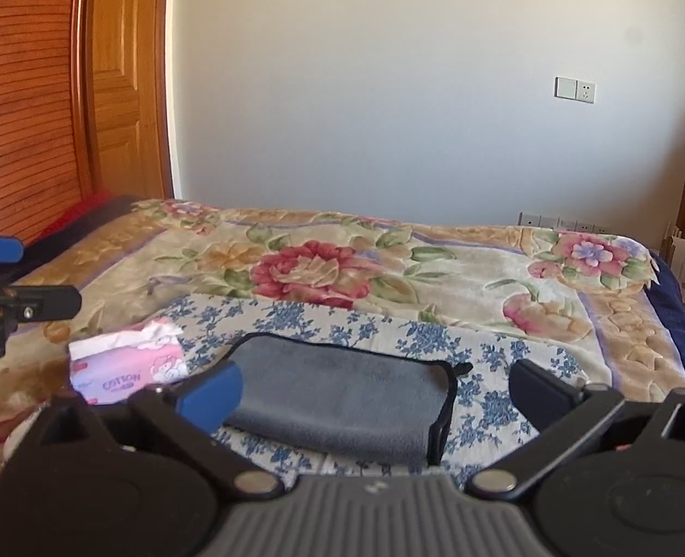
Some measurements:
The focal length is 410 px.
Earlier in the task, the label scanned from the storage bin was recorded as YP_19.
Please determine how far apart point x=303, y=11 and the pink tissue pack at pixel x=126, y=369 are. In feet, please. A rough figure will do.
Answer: 5
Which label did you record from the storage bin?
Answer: It was YP_19.
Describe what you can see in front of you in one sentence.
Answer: A grey cloth with black edging and a pink pack labelled cotton lie on a bed with flowery covers, with a pale wall and reddish-brown woodwork behind.
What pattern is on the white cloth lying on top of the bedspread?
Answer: It has a blue floral pattern.
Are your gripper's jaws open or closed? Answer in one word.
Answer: Open
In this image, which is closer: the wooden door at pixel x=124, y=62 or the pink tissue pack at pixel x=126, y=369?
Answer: pink tissue pack
